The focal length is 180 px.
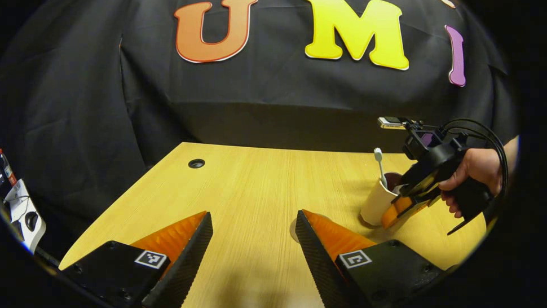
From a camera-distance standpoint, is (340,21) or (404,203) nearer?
(404,203)

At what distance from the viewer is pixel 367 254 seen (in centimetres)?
7.2

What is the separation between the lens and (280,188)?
40.4 centimetres

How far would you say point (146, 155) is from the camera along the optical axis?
0.612 metres

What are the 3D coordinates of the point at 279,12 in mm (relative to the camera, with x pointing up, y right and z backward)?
(495, 32, -389)

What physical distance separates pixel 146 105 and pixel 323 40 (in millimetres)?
661

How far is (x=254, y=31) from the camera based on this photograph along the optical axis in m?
0.424

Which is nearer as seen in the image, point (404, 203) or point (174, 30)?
point (404, 203)

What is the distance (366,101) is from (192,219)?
0.554 metres

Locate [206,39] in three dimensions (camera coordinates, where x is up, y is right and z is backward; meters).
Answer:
(0.419, -0.211, -0.434)

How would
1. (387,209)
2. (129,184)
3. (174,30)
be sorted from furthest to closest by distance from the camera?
(129,184) > (174,30) > (387,209)

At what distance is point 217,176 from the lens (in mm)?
431

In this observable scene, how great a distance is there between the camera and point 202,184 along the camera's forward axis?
399 millimetres

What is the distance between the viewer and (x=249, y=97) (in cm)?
50.9

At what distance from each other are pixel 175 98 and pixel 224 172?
346 millimetres

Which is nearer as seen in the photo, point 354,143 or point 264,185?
point 264,185

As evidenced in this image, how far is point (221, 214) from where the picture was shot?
321 mm

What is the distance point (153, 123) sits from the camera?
0.559 m

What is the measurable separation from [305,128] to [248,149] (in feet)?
0.643

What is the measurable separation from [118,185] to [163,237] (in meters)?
0.692

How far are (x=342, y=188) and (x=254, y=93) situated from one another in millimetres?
385

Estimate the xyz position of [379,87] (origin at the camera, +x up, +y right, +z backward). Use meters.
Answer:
(0.223, 0.335, -0.450)

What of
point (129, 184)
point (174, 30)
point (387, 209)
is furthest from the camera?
point (129, 184)
